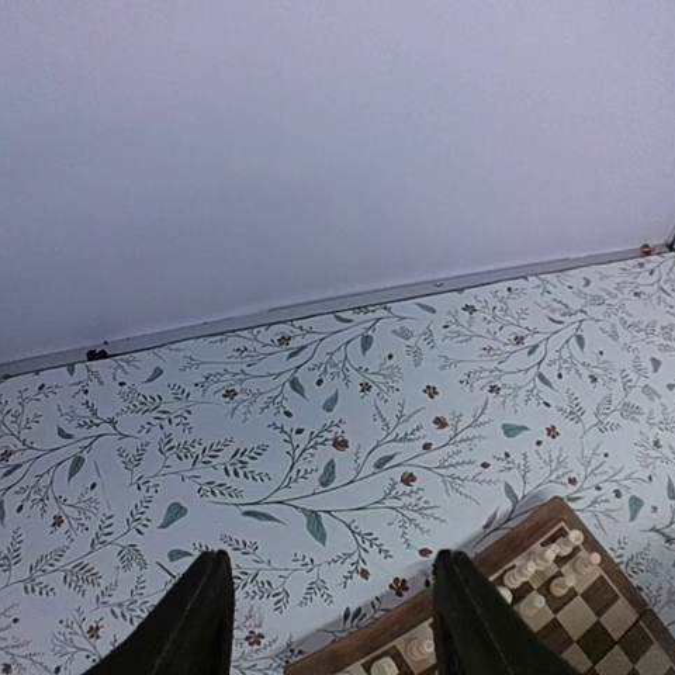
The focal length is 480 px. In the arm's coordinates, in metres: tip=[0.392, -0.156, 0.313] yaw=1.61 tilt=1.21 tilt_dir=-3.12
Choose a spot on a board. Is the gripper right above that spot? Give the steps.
Board: pixel (599, 626)
Going straight down, the gripper lands at: (313, 662)
Gap right in the picture ≈ 0.239 m
Gap up in the picture ≈ 0.006 m
Picture right, in the arm's axes = (cos(yaw), sin(yaw)) = (cos(1.61), sin(1.61)) = (-0.039, 0.999)
Picture up, in the arm's axes = (-sin(yaw), cos(yaw)) = (-0.999, -0.039)
Move = gap right × picture right + gap up × picture up = 0.239 × (-0.039, 0.999) + 0.006 × (-0.999, -0.039) = (-0.015, 0.239) m
New position = tip + move = (0.392, -0.156) + (-0.015, 0.239) = (0.377, 0.083) m
Length of the move = √((-0.015)² + 0.239²) = 0.239 m
Lined up (within 0.02 m)? 0.239 ≥ 0.02, so no
